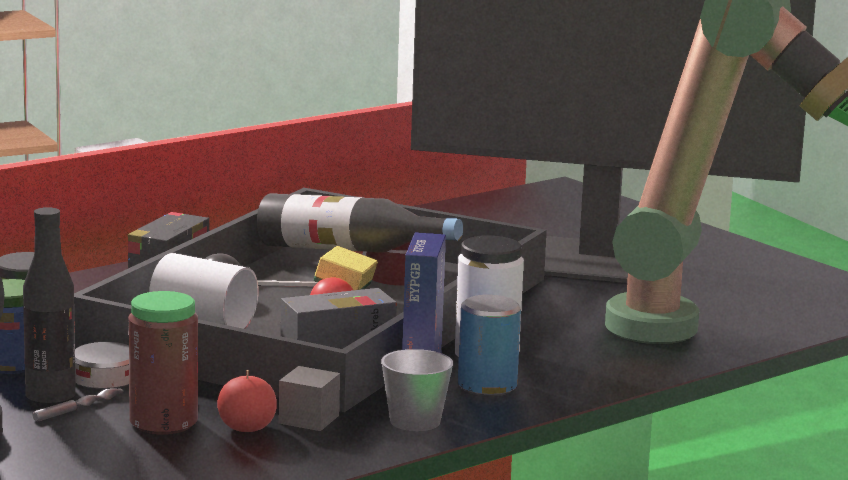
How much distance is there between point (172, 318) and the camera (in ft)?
7.952

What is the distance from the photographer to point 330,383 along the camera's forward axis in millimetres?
2500

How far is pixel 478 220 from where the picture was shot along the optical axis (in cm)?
307.7

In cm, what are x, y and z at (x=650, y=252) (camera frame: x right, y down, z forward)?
(29.8, 1.6, 279.0)

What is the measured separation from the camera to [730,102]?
2.744 meters

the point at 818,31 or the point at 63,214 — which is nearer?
the point at 63,214

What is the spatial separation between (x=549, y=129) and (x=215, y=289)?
62.2 cm

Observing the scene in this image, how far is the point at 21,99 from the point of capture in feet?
20.529

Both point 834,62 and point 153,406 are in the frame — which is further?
point 834,62

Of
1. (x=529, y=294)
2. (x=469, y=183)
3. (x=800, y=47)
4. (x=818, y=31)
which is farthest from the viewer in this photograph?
(x=818, y=31)

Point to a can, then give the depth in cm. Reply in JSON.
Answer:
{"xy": [489, 345], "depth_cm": 259.2}

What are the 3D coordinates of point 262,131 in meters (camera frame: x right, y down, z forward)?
(-0.252, -0.169, 3.317)

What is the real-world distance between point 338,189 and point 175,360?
1041 millimetres

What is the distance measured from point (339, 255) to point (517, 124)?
1.237ft

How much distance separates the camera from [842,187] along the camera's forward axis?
20.605 feet

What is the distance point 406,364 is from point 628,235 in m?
0.413

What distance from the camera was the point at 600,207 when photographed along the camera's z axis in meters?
3.127

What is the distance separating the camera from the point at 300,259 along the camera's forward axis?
3.107m

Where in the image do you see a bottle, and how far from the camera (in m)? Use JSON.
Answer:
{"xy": [49, 316], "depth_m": 2.516}
